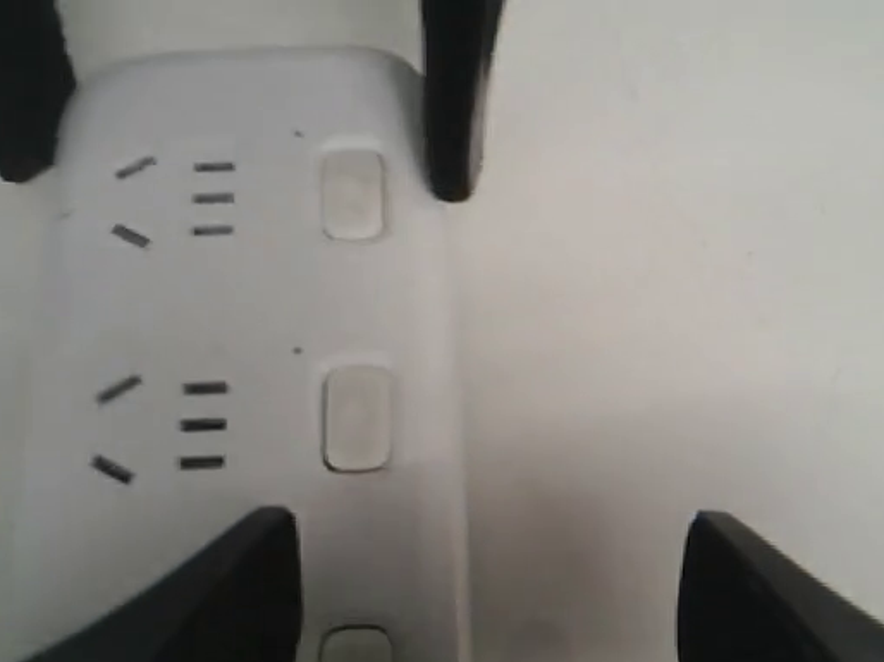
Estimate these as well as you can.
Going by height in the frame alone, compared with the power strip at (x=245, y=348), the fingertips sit lower.
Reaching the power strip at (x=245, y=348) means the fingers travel 4 cm left, 3 cm up and 4 cm forward.
